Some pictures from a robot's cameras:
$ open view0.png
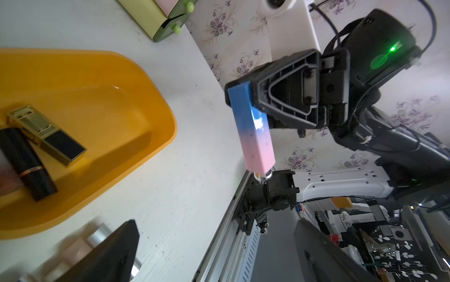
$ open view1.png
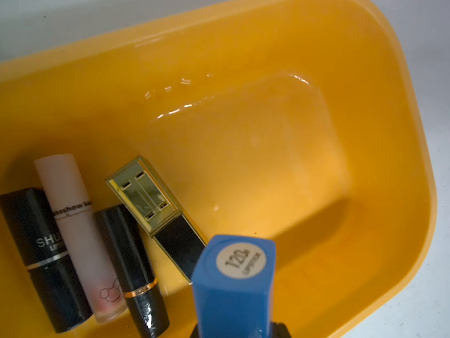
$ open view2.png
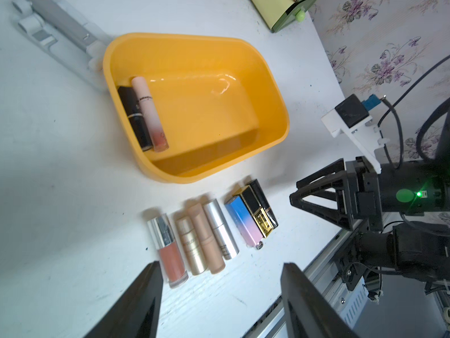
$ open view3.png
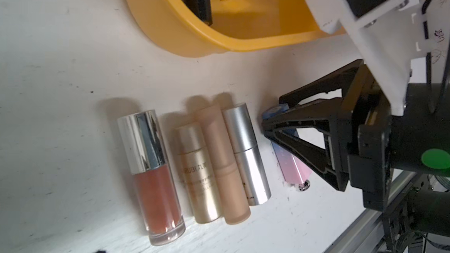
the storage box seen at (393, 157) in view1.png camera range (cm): 15
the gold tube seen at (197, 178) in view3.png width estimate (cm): 2
